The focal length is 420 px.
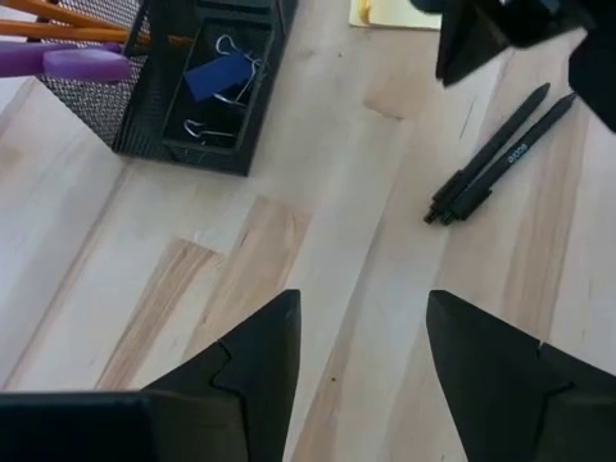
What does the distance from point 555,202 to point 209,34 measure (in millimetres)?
276

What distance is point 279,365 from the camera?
78 mm

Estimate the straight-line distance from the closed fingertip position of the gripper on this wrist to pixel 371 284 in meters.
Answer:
0.17

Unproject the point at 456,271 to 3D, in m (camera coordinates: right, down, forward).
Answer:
(0.099, 0.027, 0.272)

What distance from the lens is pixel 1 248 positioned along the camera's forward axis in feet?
0.97

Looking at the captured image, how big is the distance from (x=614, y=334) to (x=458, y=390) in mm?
239

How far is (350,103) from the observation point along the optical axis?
316mm

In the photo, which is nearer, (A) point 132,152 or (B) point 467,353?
(B) point 467,353

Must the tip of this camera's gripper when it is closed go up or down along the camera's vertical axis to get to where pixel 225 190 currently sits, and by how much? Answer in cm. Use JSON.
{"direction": "up", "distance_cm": 4.9}

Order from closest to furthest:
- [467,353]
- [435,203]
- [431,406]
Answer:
[467,353] < [431,406] < [435,203]

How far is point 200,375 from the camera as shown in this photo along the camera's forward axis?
6.3cm

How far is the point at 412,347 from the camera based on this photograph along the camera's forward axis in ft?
0.85

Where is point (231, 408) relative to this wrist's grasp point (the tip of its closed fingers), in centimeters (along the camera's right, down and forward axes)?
(-2.5, 0.3, -5.5)

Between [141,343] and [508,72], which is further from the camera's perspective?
[508,72]

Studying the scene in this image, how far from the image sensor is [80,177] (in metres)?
0.31

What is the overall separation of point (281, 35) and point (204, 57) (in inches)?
2.46

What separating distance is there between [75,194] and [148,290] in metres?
0.10

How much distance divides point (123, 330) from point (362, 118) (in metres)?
0.22

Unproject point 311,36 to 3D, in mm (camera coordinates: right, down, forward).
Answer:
(3, -158, 338)

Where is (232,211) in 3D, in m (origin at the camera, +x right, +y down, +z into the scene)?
(-0.052, -0.014, 0.295)

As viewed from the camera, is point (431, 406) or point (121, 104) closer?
point (431, 406)

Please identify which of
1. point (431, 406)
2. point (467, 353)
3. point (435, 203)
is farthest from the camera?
point (435, 203)

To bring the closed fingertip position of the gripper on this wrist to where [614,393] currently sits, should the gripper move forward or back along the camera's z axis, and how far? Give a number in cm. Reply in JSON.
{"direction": "back", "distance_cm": 5.3}

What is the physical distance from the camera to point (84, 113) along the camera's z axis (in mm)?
273

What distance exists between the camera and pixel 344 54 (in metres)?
0.33

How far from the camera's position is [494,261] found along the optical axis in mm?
273

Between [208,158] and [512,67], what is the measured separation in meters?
0.24
